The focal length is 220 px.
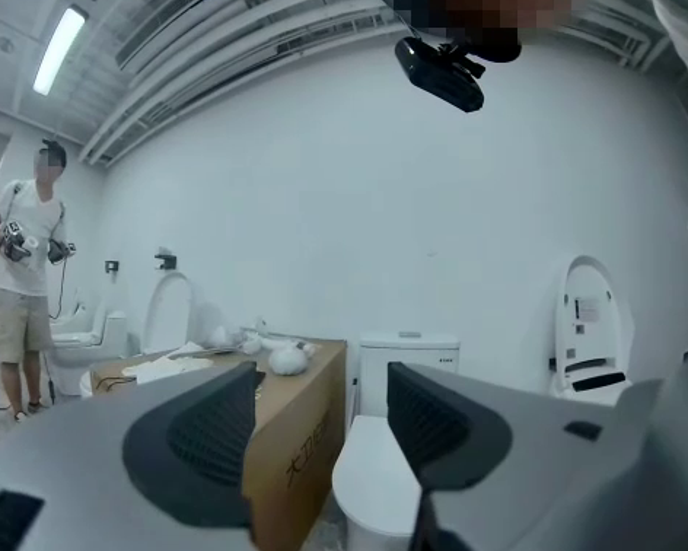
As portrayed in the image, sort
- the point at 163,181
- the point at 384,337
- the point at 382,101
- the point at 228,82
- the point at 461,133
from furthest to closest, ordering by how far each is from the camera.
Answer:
1. the point at 163,181
2. the point at 228,82
3. the point at 382,101
4. the point at 461,133
5. the point at 384,337

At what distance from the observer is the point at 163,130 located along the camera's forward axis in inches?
60.87

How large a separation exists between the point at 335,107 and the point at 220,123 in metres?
0.96

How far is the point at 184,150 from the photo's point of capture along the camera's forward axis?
1.41m

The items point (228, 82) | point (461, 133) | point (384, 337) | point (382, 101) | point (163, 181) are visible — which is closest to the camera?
point (384, 337)

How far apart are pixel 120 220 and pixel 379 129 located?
269.8 cm

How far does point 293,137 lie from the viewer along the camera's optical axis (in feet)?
3.76

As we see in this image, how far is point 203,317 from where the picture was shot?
124.4 cm

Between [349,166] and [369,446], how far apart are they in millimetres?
1176

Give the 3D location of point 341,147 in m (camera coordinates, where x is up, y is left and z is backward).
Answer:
(0.684, 0.002, -1.069)

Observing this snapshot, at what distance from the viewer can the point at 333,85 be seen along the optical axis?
1102 mm

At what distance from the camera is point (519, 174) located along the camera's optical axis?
0.86 metres

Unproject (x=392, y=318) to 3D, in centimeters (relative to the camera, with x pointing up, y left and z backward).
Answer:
(-19.4, -21.9, -97.9)

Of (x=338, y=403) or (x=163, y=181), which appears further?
(x=163, y=181)

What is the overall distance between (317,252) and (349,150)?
0.57 metres

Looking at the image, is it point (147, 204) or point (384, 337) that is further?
point (147, 204)

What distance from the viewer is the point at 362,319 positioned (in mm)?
1011

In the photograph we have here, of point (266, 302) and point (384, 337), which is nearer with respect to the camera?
point (384, 337)

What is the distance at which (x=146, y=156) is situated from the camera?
159.3cm

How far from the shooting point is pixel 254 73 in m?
1.17

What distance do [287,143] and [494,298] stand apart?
136.2 centimetres

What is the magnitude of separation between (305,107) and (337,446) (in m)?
1.84

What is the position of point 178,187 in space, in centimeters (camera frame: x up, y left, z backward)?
(69.6, 131.4, -139.0)
